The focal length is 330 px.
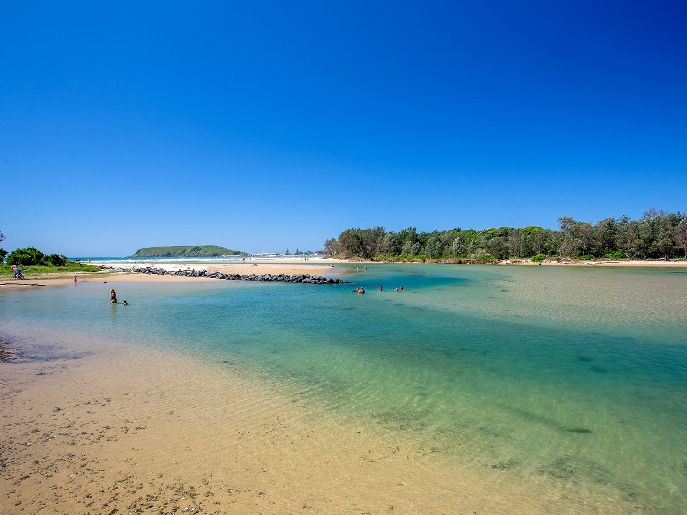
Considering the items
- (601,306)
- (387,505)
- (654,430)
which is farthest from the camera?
(601,306)

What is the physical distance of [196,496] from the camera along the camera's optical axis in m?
4.32

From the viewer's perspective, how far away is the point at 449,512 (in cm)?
410

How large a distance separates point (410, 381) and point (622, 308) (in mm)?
18215

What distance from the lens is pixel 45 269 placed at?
45.5 meters

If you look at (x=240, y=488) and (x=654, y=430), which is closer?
(x=240, y=488)

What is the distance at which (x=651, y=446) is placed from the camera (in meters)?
5.50

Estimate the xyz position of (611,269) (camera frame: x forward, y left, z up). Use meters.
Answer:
(56.60, -47.09, -2.27)

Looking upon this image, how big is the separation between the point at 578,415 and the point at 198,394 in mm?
8258

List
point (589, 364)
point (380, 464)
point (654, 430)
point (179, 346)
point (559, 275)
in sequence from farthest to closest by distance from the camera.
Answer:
point (559, 275) → point (179, 346) → point (589, 364) → point (654, 430) → point (380, 464)

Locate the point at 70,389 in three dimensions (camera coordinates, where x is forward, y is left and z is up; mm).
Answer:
(7923, 6396, -3125)

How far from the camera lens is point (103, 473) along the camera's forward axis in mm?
4787

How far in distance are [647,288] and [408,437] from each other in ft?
114

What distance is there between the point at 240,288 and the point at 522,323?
25.6 m

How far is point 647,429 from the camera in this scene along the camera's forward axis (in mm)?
6054

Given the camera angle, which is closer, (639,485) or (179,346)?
(639,485)

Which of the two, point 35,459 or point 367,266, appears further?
point 367,266

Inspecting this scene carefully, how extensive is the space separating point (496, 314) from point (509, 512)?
15.5 m

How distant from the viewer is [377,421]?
6.49 m

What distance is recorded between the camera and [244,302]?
2355 centimetres

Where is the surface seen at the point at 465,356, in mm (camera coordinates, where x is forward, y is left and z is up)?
(10719, -4011, -3251)

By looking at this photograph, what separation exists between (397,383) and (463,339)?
214 inches

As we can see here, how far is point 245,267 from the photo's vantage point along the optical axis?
72086 millimetres
